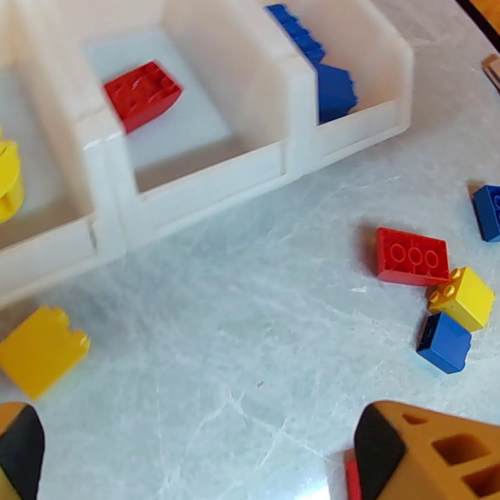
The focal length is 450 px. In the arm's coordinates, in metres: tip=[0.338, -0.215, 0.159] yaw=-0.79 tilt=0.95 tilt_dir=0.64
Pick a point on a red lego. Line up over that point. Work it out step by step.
Red lego: at (147, 91)
Where the gripper would land: (113, 408)
Error right in the image ~ 0.012 m
Error up in the image ~ 0.192 m
Image right, in the arm's axes = (cos(yaw), sin(yaw)) = (cos(-0.79), sin(-0.79)) = (0.704, -0.710)
Image up, in the arm's axes = (-sin(yaw), cos(yaw)) = (0.710, 0.704)
Move = error right * image right + error up * image up = 0.012 * (0.704, -0.710) + 0.192 * (0.710, 0.704) = (0.145, 0.127) m
Target = tip + move = (0.338, -0.215) + (0.145, 0.127) = (0.483, -0.088) m
Length of the move = sqrt(0.145**2 + 0.127**2) = 0.193 m
Already lined up (within 0.02 m)? 0.193 >= 0.02, so no
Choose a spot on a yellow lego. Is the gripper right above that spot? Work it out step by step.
Yellow lego: at (39, 350)
Where the gripper would land: (113, 408)
Error right in the image ~ -0.038 m
Error up in the image ~ 0.027 m
Image right, in the arm's axes = (cos(yaw), sin(yaw)) = (cos(-0.79), sin(-0.79)) = (0.704, -0.710)
Image up, in the arm's axes = (-sin(yaw), cos(yaw)) = (0.710, 0.704)
Move = error right * image right + error up * image up = -0.038 * (0.704, -0.710) + 0.027 * (0.710, 0.704) = (-0.008, 0.046) m
Target = tip + move = (0.338, -0.215) + (-0.008, 0.046) = (0.330, -0.169) m
Length of the move = sqrt((-0.008)**2 + 0.046**2) = 0.047 m
Lined up (within 0.02 m)? 0.047 >= 0.02, so no
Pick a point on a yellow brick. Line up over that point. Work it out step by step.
Yellow brick: at (466, 298)
Where the gripper would land: (113, 408)
Error right in the image ~ 0.235 m
Error up in the image ~ 0.053 m
Image right, in the arm's axes = (cos(yaw), sin(yaw)) = (cos(-0.79), sin(-0.79)) = (0.704, -0.710)
Image up, in the arm's axes = (-sin(yaw), cos(yaw)) = (0.710, 0.704)
Move = error right * image right + error up * image up = 0.235 * (0.704, -0.710) + 0.053 * (0.710, 0.704) = (0.203, -0.130) m
Target = tip + move = (0.338, -0.215) + (0.203, -0.130) = (0.541, -0.345) m
Length of the move = sqrt(0.203**2 + (-0.130)**2) = 0.241 m
Already lined up (within 0.02 m)? 0.241 >= 0.02, so no
